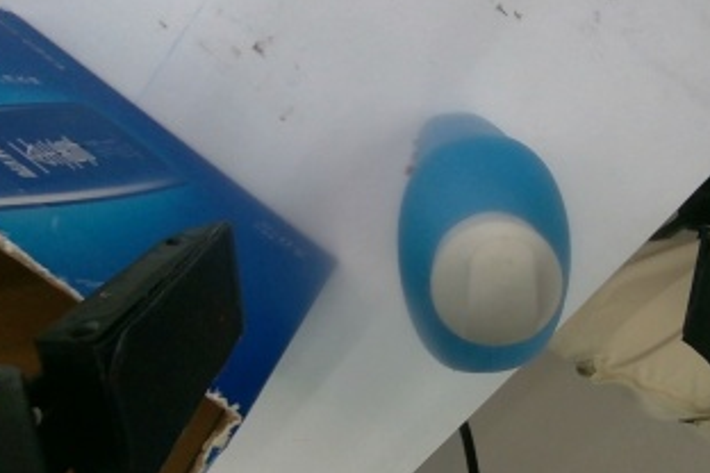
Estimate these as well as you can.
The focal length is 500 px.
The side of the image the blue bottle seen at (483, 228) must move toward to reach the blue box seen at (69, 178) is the left.
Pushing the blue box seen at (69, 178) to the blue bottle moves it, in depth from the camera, closer
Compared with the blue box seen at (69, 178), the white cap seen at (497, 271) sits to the right in the photo.
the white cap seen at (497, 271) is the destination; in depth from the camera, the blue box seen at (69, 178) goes closer
